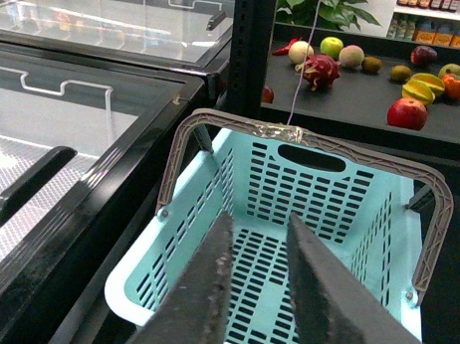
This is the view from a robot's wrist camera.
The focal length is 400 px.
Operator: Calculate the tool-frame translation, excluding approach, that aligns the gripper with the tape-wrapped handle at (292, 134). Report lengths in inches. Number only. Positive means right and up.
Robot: 2.5, -4.7
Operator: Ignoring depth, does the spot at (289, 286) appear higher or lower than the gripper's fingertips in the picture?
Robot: lower
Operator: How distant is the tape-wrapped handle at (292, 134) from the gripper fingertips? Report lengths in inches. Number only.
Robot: 12.1
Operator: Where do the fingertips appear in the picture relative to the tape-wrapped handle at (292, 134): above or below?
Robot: below
